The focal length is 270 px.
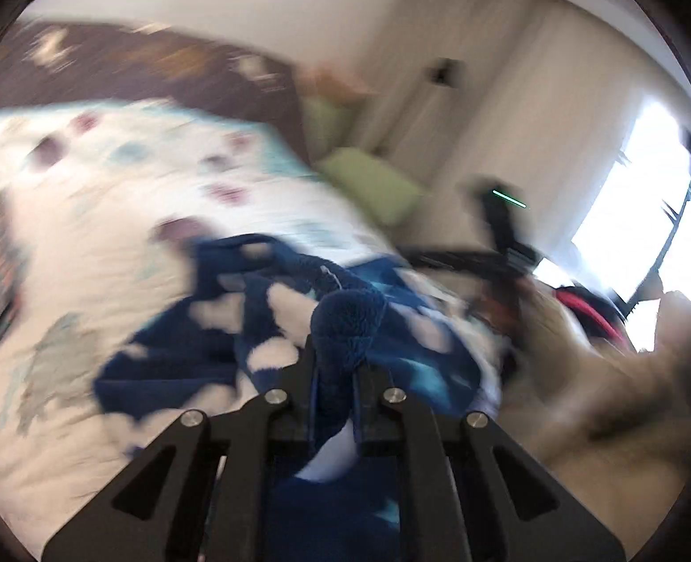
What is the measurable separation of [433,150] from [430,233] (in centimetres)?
44.8

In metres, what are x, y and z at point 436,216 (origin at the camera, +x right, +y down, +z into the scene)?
(0.472, -0.335, 1.347)

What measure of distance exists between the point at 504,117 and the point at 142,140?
147.9 centimetres

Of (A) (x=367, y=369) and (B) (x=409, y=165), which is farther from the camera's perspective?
(B) (x=409, y=165)

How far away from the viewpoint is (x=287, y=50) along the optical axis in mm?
1020

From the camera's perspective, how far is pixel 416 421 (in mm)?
63

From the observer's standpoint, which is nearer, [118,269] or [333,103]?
[118,269]

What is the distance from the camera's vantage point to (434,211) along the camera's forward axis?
1.344m

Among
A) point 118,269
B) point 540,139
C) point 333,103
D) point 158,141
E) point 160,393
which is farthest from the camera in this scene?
point 333,103

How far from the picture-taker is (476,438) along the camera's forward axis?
2.22 inches

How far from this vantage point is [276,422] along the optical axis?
0.218ft

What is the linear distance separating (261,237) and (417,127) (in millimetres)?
1310

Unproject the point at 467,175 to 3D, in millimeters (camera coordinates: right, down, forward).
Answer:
(614, -520, 1201)

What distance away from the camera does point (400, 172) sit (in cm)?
138.7

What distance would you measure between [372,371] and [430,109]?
59.87 inches

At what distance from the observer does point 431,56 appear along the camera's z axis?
3.616ft

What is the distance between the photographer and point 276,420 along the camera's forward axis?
67mm
